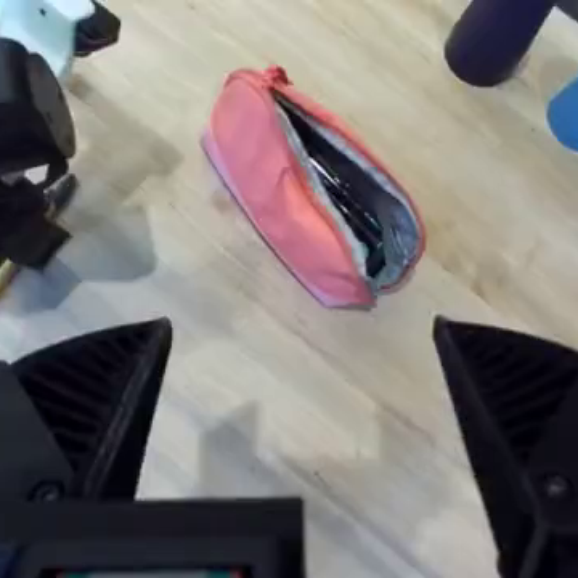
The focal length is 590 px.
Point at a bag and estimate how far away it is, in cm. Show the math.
Location: (321, 198)
Endpoints: (225, 84), (394, 287)
Span in pixels = √((394 − 225)² + (287 − 84)²) = 264 px
Actual span ≈ 22.5 cm
Distance from the camera = focal length × actual span ÷ span in pixels = 590 × 22.5 ÷ 264 = 50.3 cm
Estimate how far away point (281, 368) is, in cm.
51.2
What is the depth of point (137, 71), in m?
0.562
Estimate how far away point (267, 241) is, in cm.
52.1
